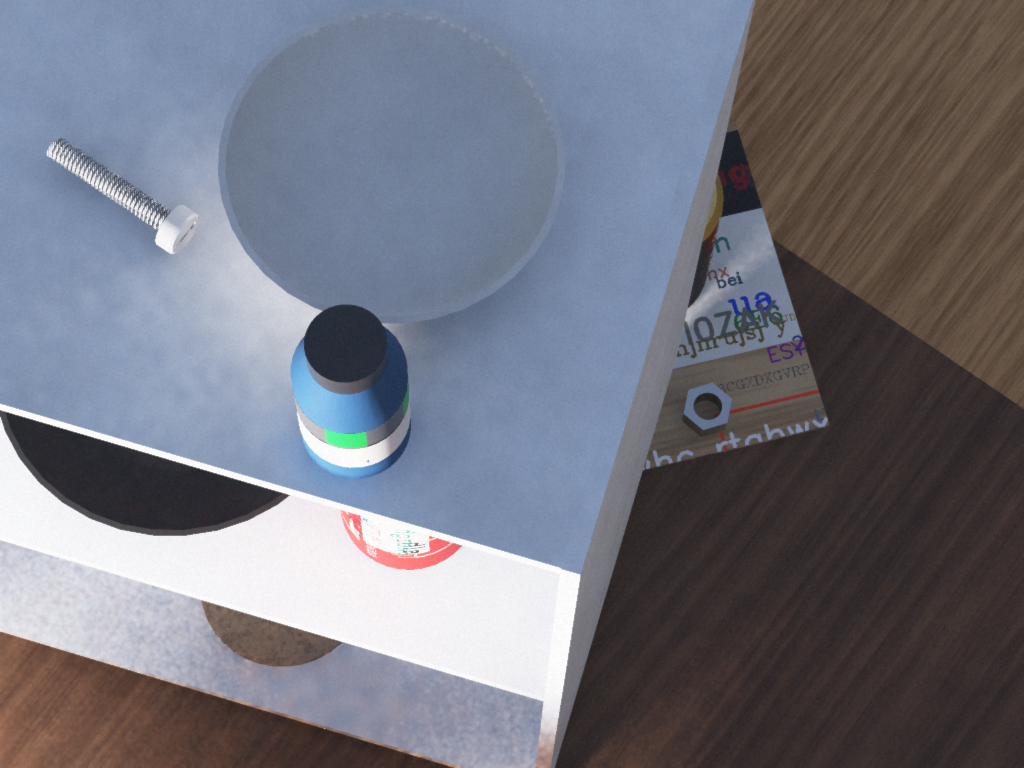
Measure point <585, 522> to the nut seen at <711, 396>, straight line. In meters, please.
=> approximately 0.51 meters
Measure point <212, 681> to the bowl seen at <391, 163>, straight line. In meters, please.
=> approximately 0.49 meters
Measure the bottle seen at <351, 392> to the bolt seen at <128, 196>, straight line. In meters, please.
=> approximately 0.16 meters
Measure point <43, 427> to point <194, 652>, straight line. In meters, please.
=> approximately 0.25 meters
